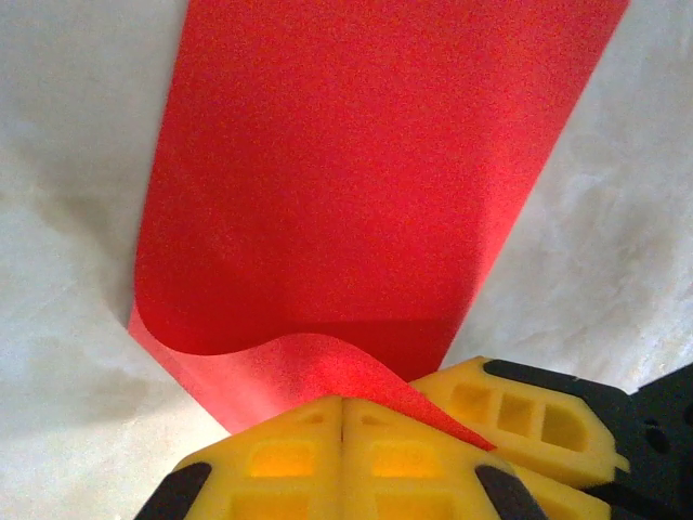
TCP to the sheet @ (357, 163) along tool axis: 23 mm.
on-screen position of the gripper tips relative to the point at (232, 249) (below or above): Below.
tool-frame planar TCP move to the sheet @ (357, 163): 3 mm to the right, then 51 mm up.
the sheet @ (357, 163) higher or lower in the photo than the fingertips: Higher.
